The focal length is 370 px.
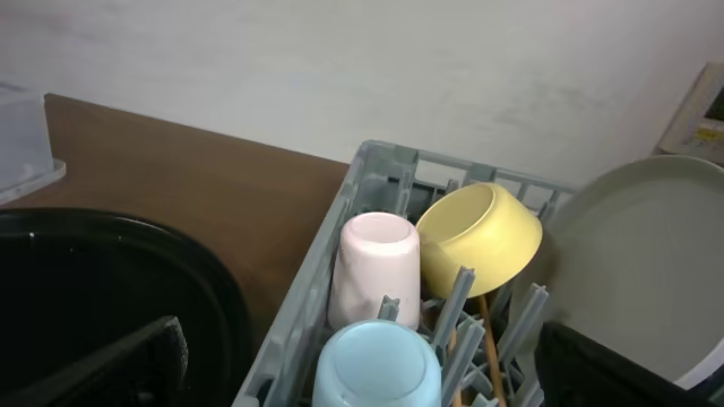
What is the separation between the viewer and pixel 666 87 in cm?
50.0

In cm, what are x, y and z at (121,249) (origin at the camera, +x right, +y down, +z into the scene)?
(-22.9, 4.6, 35.2)

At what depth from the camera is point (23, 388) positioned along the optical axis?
22.8 cm

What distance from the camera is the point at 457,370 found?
0.793 ft

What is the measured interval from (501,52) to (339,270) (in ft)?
1.391

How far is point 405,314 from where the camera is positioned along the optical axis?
0.885 feet

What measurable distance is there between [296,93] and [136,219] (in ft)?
1.082

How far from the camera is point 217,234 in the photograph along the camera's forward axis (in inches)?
15.97

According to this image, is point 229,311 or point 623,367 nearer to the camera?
point 623,367

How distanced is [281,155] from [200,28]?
9.28 inches

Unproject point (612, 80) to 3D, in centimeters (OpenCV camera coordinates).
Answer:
(35.5, -17.0, 50.9)

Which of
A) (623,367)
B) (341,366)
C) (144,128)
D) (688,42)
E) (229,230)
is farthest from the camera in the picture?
(144,128)

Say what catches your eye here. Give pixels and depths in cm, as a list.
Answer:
- blue cup (373, 367): 16.6 cm

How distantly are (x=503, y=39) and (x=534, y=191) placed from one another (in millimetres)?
220

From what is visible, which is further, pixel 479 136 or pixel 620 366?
pixel 479 136

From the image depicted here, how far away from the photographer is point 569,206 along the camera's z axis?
0.357m

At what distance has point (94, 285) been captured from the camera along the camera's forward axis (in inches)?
12.13

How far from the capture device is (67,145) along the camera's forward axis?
523 millimetres
